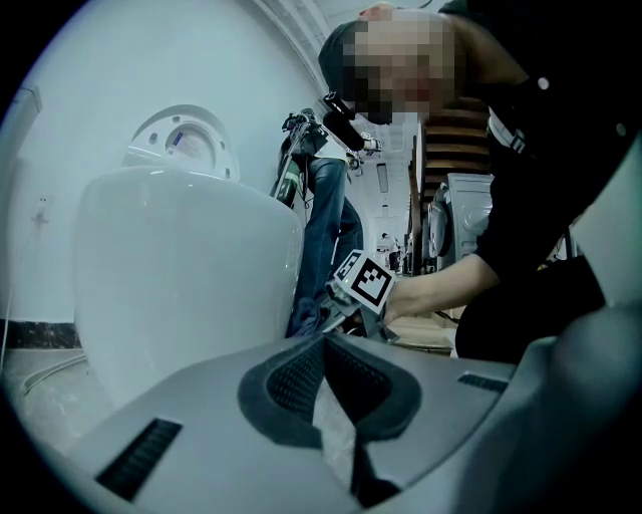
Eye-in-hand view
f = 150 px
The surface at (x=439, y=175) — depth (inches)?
80
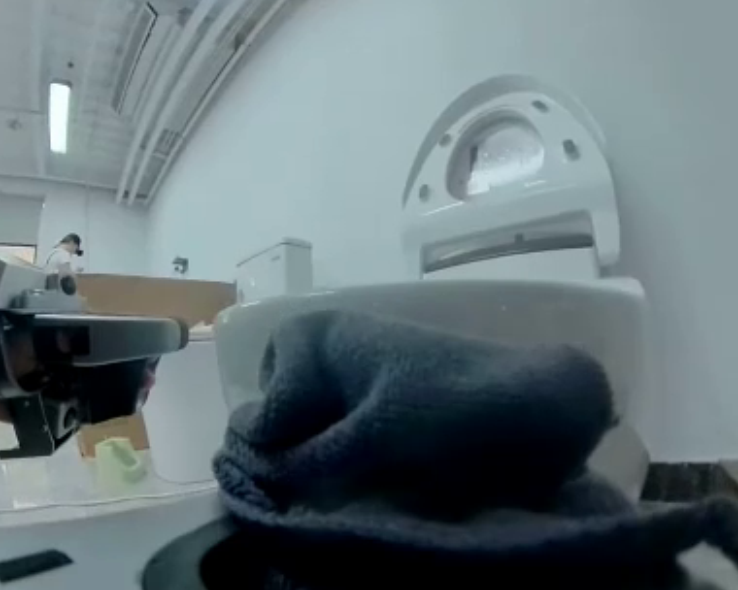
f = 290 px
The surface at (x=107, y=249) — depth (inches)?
122
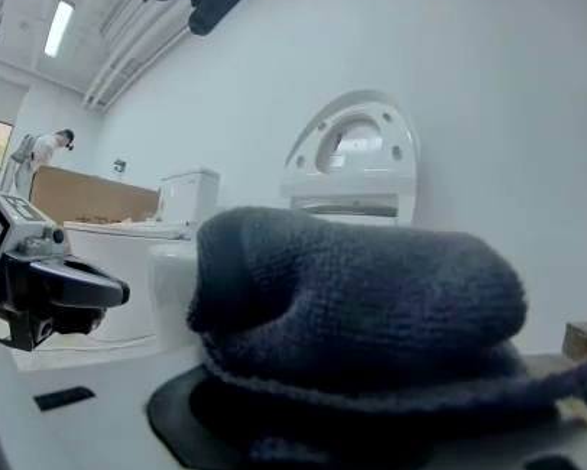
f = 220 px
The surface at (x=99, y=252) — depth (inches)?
23
